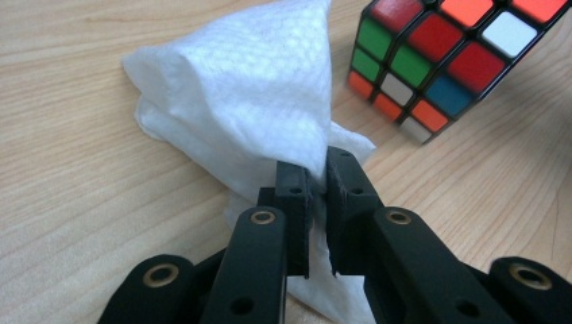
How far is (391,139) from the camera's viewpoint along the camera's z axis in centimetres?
15.3

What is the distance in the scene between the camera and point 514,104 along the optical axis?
0.191 m

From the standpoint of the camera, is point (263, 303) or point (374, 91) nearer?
point (263, 303)

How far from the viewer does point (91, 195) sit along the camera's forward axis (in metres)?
0.107

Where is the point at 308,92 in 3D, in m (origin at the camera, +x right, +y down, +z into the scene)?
(0.006, -0.019, 0.080)

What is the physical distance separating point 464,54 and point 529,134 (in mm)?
101

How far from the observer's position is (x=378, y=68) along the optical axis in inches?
5.66

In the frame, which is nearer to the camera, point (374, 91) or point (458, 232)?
point (458, 232)

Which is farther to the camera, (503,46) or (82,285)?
(503,46)

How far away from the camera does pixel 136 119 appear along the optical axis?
125 millimetres

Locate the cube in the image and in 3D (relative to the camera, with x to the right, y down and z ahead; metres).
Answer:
[439,54], at (0.064, -0.045, 0.121)

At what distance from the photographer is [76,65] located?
0.440 feet

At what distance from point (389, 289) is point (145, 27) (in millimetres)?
168

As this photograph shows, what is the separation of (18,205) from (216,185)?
0.067 m

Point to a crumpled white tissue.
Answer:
(256, 101)

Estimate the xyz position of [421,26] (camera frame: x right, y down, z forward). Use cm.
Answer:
(5.8, -5.8, 12.4)

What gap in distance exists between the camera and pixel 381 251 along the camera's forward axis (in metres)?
0.063

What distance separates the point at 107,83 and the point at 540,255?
216 millimetres

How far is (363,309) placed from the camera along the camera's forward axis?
89mm
